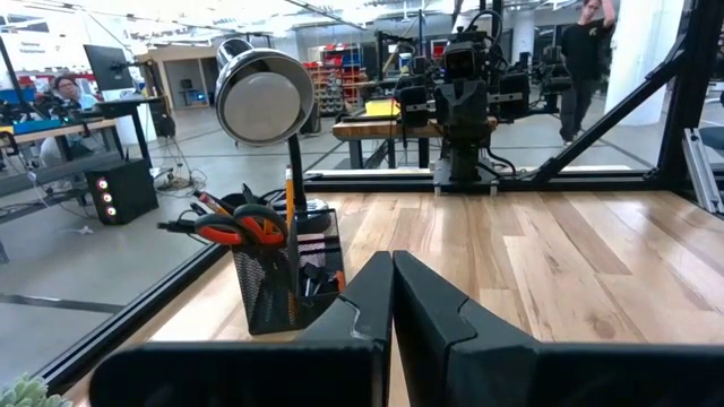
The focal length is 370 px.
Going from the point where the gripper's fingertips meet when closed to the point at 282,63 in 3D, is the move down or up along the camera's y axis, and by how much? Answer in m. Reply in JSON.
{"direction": "up", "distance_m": 0.190}

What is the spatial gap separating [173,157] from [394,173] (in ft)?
15.120

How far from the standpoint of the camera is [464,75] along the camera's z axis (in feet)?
1.929

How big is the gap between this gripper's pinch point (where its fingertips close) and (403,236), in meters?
0.458

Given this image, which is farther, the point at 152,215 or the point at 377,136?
the point at 152,215

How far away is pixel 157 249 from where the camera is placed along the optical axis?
2.715m

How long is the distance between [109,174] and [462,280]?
358.6cm

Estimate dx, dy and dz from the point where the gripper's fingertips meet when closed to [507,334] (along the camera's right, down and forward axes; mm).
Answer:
(13, 2, -50)

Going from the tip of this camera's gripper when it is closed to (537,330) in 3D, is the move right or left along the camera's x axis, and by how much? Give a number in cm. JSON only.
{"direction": "right", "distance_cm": 15.5}

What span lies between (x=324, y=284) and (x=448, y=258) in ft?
0.575

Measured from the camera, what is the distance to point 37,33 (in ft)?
11.645

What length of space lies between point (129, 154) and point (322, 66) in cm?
238.1

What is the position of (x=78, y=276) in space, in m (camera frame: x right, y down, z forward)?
(-1.890, 0.460, 2.397)

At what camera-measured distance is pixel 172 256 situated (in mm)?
2591

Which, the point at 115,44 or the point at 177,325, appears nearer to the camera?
the point at 177,325

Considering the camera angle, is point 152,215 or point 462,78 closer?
point 462,78

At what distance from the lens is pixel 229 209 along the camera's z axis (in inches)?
13.36

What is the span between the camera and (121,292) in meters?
2.175

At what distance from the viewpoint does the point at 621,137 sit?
3.795 meters

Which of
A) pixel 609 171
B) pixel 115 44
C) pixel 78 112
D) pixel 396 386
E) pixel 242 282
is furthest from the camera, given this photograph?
pixel 115 44

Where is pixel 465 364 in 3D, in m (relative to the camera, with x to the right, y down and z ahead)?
(0.015, 0.023, 0.053)

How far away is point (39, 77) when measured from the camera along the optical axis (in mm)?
3448

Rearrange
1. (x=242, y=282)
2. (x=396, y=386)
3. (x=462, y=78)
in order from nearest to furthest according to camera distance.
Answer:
1. (x=396, y=386)
2. (x=242, y=282)
3. (x=462, y=78)

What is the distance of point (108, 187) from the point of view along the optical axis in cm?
314.7

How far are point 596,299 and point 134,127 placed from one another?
4413 mm

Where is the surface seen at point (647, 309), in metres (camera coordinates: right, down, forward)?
(0.284, 0.103, 0.363)

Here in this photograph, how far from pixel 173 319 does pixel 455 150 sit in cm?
55.6
